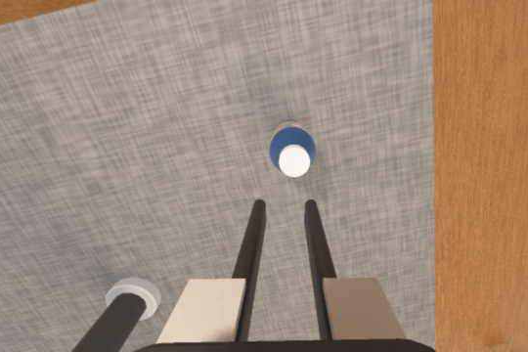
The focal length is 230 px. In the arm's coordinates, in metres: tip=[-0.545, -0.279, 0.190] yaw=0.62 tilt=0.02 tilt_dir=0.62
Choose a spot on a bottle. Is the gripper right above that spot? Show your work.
Bottle: at (293, 154)
Spot straight below the gripper: (284, 164)
Offset right in the picture: about 0.010 m
Offset up in the picture: about 0.010 m
Picture right, in the arm's axes = (cos(yaw), sin(yaw)) = (cos(0.62), sin(0.62)) = (0.814, 0.581)
Picture up, in the arm's axes = (-sin(yaw), cos(yaw)) = (-0.581, 0.814)
Move = offset right * picture right + offset up * picture up = 0.010 * (0.814, 0.581) + 0.010 * (-0.581, 0.814) = (0.002, 0.014) m
Goal = tip + move = (-0.545, -0.279) + (0.002, 0.014) = (-0.543, -0.265) m
Distance to move = sqrt(0.002^2 + 0.014^2) = 0.014 m
Lined up (within 0.02 m)? 0.014 < 0.02, so yes
